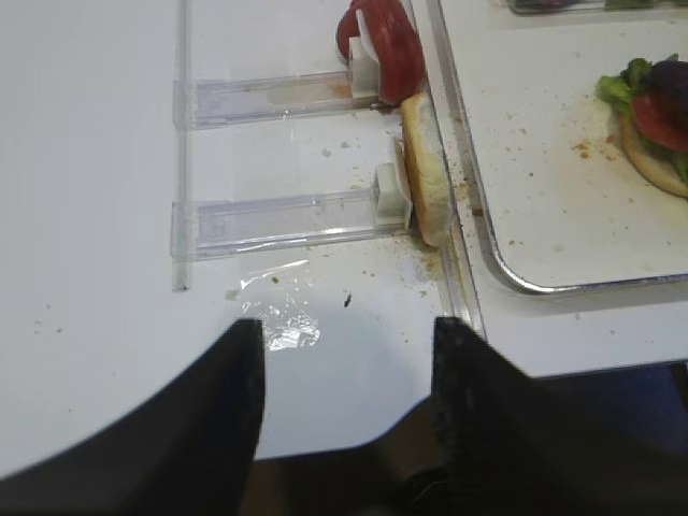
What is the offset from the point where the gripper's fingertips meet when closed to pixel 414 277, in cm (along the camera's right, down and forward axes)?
(4.3, 0.0, 21.3)

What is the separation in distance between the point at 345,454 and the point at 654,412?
0.185m

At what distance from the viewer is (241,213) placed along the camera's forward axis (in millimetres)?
354

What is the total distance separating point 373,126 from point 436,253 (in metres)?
0.106

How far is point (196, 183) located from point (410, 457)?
0.222 m

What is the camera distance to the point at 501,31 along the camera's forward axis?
412 millimetres

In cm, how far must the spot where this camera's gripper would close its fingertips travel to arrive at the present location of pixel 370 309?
20.7

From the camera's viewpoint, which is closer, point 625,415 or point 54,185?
point 625,415

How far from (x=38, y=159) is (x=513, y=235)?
0.330 metres

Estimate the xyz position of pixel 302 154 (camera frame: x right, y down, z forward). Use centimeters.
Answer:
(-3.0, -5.6, 37.2)

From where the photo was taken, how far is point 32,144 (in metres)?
0.378

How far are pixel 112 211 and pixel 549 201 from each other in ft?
0.959

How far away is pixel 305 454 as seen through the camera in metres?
0.294

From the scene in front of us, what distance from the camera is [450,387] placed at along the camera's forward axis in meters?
0.102

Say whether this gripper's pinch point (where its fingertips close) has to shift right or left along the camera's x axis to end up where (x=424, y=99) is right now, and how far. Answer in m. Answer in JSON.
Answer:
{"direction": "right", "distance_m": 0.042}

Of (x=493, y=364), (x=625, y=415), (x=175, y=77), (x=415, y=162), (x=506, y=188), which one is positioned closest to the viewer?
(x=493, y=364)

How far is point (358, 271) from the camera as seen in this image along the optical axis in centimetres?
33.6

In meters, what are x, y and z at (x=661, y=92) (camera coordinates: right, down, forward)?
(0.201, -0.089, 0.337)

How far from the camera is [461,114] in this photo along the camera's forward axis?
1.219 ft

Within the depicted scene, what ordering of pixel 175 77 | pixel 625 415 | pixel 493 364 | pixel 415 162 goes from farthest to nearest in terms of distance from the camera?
pixel 175 77, pixel 625 415, pixel 415 162, pixel 493 364

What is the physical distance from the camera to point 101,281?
1.100ft

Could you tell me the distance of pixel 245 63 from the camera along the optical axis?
1.329 feet

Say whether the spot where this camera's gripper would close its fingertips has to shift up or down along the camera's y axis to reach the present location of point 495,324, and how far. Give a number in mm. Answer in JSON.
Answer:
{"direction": "down", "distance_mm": 27}

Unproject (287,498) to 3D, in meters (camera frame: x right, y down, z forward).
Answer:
(-0.031, 0.143, 0.286)

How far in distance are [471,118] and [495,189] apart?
59 millimetres

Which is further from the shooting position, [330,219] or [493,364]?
[330,219]
